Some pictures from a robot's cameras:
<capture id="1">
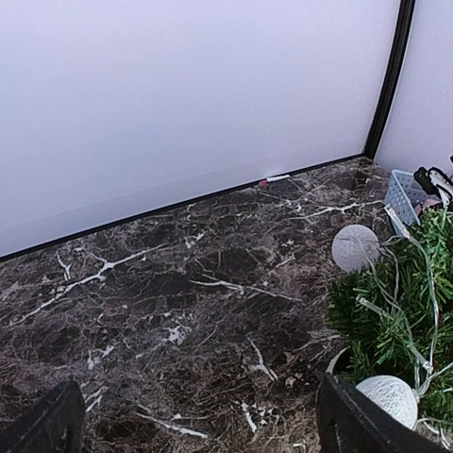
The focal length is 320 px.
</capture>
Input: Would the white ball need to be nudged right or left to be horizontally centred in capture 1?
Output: left
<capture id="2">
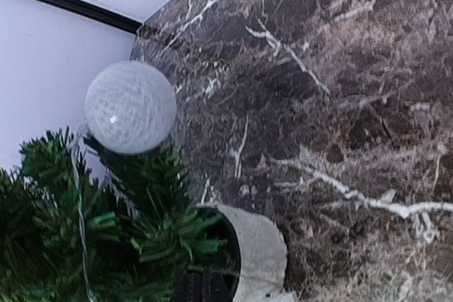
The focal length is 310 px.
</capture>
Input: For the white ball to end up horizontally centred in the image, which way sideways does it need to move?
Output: right
